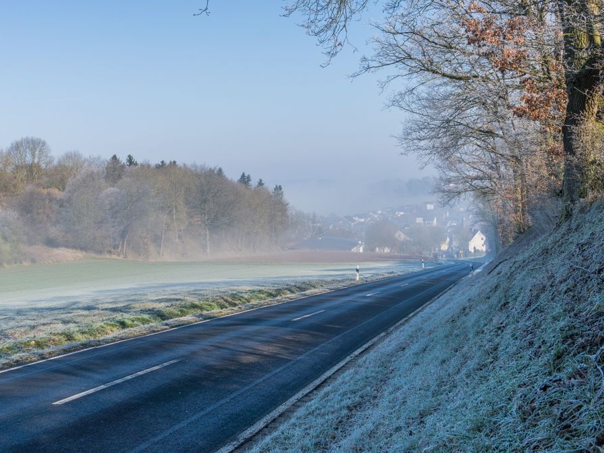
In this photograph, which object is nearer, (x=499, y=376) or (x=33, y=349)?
(x=499, y=376)

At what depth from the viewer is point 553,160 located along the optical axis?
550 inches

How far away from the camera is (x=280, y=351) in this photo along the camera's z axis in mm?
12449

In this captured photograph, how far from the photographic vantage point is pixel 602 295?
16.2ft

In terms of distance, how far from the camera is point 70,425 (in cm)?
708

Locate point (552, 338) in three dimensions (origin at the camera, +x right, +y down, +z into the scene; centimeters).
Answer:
(238, 107, 485)

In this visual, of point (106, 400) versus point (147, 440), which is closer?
point (147, 440)

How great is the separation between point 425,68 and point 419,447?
40.1 ft

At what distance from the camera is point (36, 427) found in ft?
22.8

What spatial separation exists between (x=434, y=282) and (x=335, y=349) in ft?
86.0

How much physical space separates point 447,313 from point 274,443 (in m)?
7.33

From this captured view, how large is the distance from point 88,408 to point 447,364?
18.4 ft

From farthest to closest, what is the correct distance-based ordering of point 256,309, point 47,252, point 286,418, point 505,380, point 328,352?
1. point 47,252
2. point 256,309
3. point 328,352
4. point 286,418
5. point 505,380

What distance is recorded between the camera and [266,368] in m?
10.8

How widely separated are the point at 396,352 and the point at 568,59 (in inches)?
276

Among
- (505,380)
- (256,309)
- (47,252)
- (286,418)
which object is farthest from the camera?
(47,252)

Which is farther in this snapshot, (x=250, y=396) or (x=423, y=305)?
(x=423, y=305)

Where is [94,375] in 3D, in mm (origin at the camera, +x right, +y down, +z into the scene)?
(-4233, 3047, 9928)

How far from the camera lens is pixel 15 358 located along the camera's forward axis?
11646 mm

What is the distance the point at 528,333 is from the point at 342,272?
5082cm

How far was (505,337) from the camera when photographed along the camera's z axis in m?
6.09

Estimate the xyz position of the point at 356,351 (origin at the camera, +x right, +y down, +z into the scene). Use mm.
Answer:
(1366, 3147, 12591)

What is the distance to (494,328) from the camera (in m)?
6.90
